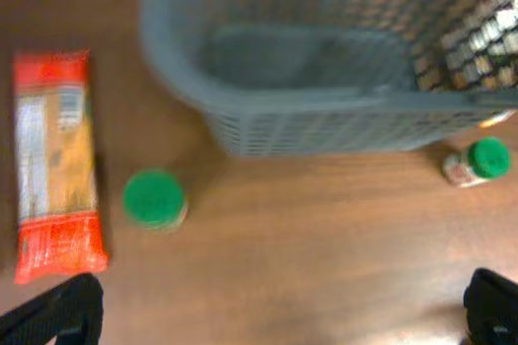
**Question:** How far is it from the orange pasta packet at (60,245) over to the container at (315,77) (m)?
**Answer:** About 0.429 meters.

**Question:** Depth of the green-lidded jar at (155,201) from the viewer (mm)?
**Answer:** The green-lidded jar at (155,201) sits about 378 millimeters away.

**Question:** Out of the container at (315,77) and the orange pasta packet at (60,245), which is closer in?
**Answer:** I'd say the orange pasta packet.

